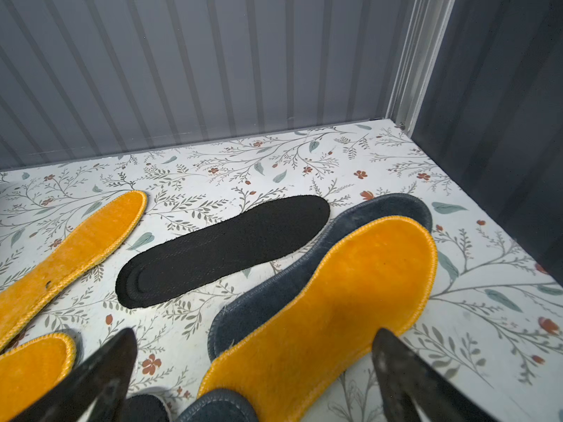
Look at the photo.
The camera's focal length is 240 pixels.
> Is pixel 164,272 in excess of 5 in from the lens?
Yes
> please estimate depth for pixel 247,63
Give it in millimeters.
382 mm
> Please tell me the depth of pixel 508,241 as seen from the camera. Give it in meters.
0.25 m
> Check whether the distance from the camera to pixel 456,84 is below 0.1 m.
No
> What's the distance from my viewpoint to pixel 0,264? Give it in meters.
0.24 m
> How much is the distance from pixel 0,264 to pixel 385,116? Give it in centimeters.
62 cm
